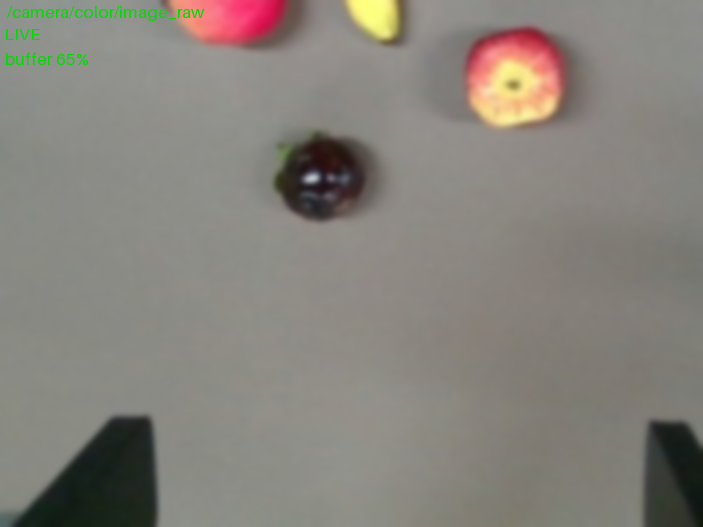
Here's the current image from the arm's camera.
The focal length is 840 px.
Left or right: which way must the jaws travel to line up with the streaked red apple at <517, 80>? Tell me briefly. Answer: right
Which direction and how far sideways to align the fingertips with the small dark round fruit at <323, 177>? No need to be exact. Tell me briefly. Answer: From here, 80 mm to the left.
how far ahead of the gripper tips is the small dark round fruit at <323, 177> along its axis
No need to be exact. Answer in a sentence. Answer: I'd say 419 mm.
